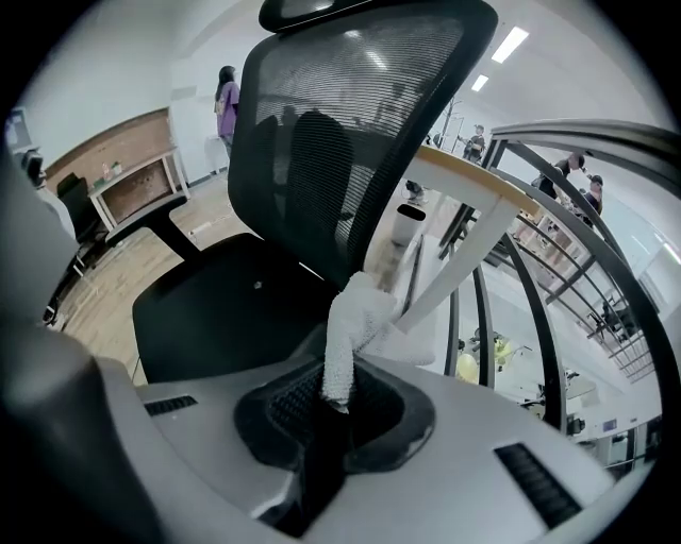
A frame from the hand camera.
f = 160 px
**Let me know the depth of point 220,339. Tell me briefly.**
25.3 centimeters from the camera.

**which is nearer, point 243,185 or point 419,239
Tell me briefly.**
Closer: point 243,185

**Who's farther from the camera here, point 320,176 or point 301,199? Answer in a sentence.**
My answer is point 301,199.

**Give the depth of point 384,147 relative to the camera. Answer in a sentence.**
I'd say 15.0 centimeters.

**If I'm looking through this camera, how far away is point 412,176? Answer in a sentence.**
I'd say 26.3 centimeters.

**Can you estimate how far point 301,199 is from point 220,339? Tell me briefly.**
Best guess: 30.0 centimeters.

